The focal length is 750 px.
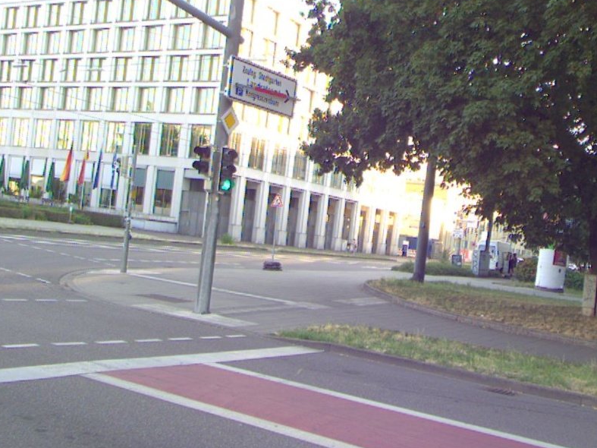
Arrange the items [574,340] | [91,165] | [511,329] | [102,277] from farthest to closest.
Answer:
[91,165] > [102,277] > [511,329] > [574,340]

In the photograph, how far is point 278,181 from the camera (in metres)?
77.3

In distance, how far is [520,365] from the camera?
38.0 ft

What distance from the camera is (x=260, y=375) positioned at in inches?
351

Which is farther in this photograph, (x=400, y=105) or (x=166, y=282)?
(x=166, y=282)

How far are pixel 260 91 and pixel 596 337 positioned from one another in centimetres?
865

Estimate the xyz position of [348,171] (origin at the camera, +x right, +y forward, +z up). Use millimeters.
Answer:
(1260, 18820, 1250)

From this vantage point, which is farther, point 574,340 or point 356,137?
point 356,137

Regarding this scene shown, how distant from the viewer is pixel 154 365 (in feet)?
28.9

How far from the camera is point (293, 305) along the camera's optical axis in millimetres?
17620

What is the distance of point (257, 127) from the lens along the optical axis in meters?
73.7

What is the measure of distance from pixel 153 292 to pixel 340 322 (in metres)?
4.81

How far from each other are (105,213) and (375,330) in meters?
65.7

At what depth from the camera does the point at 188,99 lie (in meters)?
71.6

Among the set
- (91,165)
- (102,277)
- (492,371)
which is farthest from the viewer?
(91,165)

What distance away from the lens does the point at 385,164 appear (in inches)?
713

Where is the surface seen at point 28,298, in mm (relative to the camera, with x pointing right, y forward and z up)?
(-5013, 14150, -1345)

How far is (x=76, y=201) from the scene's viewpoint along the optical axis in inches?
2975

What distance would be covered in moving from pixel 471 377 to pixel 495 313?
846cm

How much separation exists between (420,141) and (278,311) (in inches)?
193

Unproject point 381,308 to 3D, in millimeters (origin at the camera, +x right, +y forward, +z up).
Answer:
(2126, 18798, -2058)

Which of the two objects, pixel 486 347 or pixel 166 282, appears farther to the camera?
pixel 166 282

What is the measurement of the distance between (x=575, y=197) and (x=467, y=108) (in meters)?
6.80
